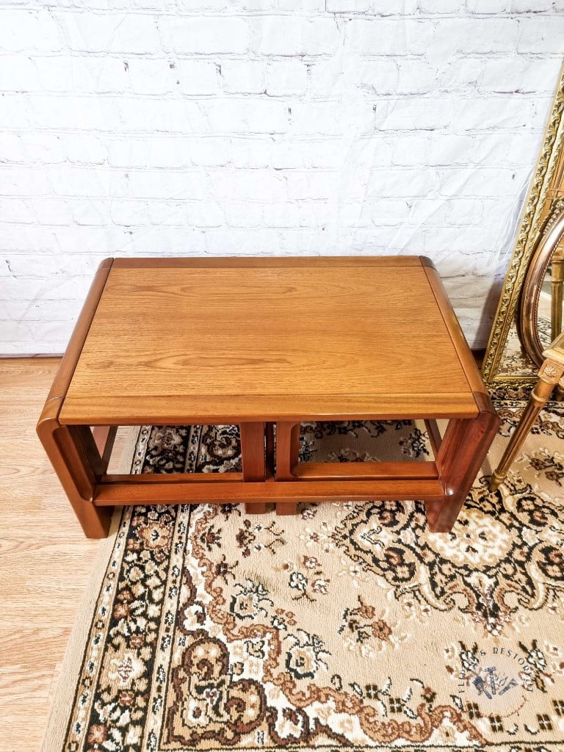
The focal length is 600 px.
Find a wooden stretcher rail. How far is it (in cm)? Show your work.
Pixel: (262, 491)
Edges: (97, 494), (440, 491)
Apparent size = sqrt((440 - 97)^2 + (494 - 491)^2) = 343 px
True size ≈ 68.9 cm
Depth = focal length * true size / apparent size = 600 * 68.9 / 343 = 120.5 cm
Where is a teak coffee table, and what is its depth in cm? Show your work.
Pixel: (267, 380)
Edges: (53, 384), (481, 380)
Apparent size = sqrt((481 - 53)^2 + (384 - 380)^2) = 428 px
True size ≈ 82.8 cm
Depth = focal length * true size / apparent size = 600 * 82.8 / 428 = 116.1 cm
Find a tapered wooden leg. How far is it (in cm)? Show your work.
Pixel: (461, 462)
Edges: (435, 531), (487, 396)
Apparent size = sqrt((487 - 435)^2 + (531 - 396)^2) = 145 px
True size ≈ 27.7 cm
Depth = focal length * true size / apparent size = 600 * 27.7 / 145 = 114.6 cm
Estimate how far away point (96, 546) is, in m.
1.26
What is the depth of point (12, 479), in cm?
137.6
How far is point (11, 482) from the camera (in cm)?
136.8
